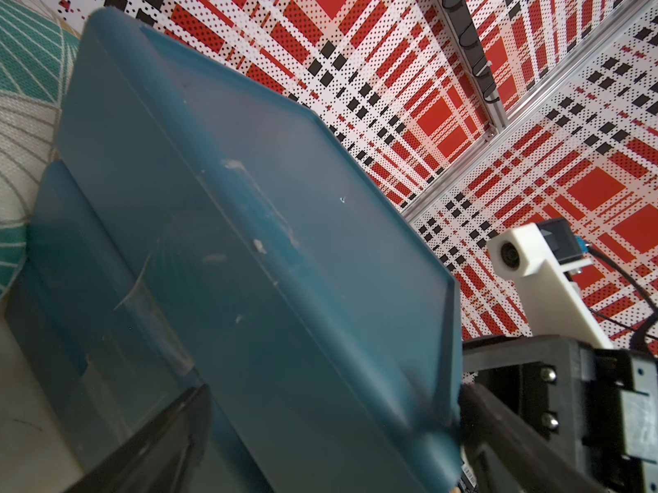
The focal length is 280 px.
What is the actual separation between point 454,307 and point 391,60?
498mm

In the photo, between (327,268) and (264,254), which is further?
(327,268)

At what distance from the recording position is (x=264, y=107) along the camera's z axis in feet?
0.57

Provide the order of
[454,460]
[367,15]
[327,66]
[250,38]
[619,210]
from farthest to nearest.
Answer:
1. [619,210]
2. [327,66]
3. [367,15]
4. [250,38]
5. [454,460]

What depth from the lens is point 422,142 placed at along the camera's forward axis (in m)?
0.71

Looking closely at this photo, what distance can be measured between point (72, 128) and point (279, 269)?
117 mm

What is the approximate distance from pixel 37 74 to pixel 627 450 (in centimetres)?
38.6

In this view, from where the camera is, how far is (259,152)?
0.439 feet

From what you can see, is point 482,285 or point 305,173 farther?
point 482,285

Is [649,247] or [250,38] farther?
[649,247]

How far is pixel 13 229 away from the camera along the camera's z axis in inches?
5.92

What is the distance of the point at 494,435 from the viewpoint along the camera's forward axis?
0.07 meters

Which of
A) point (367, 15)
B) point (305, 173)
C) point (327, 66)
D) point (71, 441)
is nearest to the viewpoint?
point (305, 173)

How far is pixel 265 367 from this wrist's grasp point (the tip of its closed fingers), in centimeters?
2.5

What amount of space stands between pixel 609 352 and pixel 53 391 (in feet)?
1.08

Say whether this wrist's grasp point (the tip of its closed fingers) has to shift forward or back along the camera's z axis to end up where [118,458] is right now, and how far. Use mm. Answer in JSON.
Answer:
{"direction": "back", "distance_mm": 32}

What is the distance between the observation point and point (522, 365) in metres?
0.16

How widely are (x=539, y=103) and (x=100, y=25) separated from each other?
90.2 centimetres

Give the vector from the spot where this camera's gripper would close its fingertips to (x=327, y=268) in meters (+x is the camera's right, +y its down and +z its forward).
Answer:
(-0.001, -0.041, 0.016)

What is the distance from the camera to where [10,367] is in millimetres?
193

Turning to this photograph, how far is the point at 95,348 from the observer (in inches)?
5.80

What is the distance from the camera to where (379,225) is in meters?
0.20

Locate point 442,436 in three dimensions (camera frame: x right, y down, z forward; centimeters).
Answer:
(3.6, 5.6, 8.8)

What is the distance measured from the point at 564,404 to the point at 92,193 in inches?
9.72

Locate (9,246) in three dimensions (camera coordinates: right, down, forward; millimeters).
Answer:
(-168, 0, 148)

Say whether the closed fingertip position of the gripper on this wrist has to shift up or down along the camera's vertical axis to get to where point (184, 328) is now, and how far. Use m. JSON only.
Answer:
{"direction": "up", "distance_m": 0.018}

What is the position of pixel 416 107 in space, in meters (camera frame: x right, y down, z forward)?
(0.200, -0.294, 0.622)
